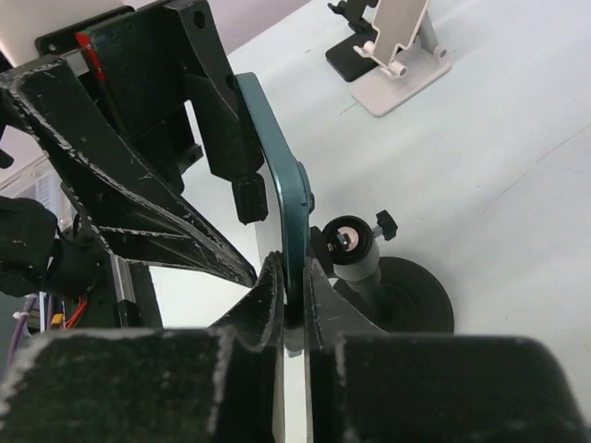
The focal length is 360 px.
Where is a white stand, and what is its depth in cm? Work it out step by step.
Pixel: (403, 25)
Edge pixels: (373, 21), (419, 90)
Span in the image = √((419 - 373)² + (90 - 21)²) = 83 px
Actual span ≈ 9.3 cm
Depth = focal length × actual span / span in the image = 360 × 9.3 / 83 = 40.3 cm
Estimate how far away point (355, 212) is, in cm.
38.5
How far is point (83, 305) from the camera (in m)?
0.44
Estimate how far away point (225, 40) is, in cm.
62.4
